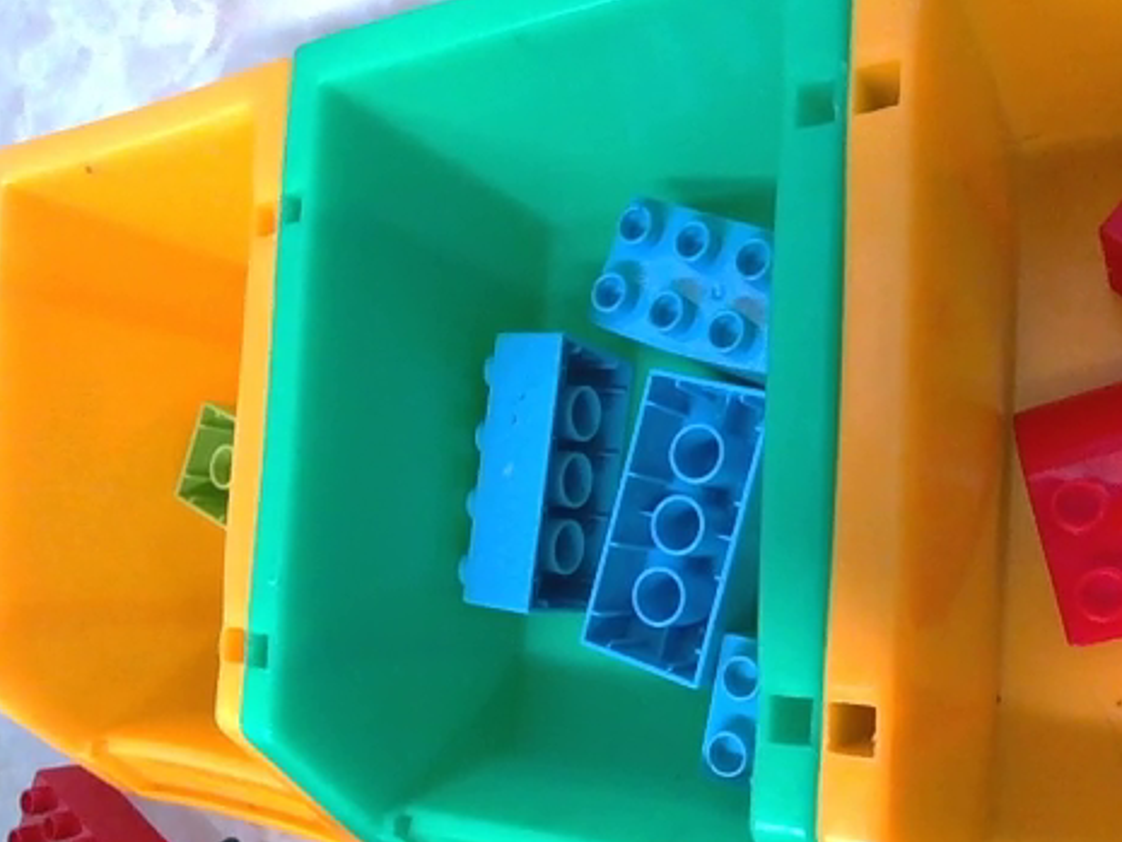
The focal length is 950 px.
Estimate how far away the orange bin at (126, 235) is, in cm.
25.8
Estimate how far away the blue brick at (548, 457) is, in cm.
21.3
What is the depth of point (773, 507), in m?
0.137
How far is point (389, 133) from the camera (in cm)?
20.3
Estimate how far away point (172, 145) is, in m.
0.219
